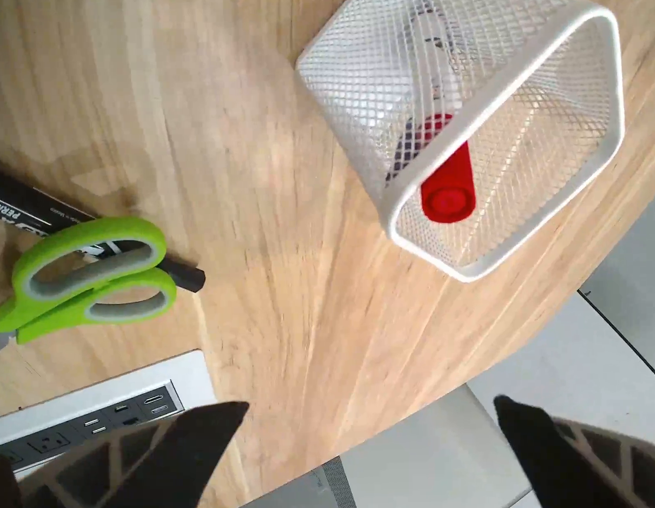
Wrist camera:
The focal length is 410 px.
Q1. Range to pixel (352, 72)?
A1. approximately 16.5 cm

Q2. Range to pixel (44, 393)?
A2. approximately 26.4 cm

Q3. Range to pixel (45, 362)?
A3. approximately 24.6 cm

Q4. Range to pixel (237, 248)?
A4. approximately 26.1 cm

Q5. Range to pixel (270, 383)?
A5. approximately 41.4 cm

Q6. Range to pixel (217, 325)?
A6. approximately 30.5 cm

